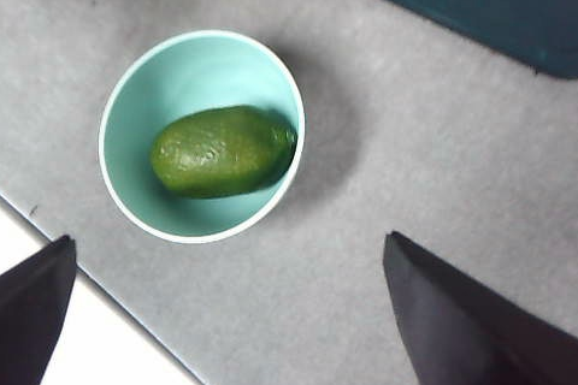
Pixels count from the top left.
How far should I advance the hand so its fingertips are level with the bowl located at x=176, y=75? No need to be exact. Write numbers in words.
Twenty-two centimetres
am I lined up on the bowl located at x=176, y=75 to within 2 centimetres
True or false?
False
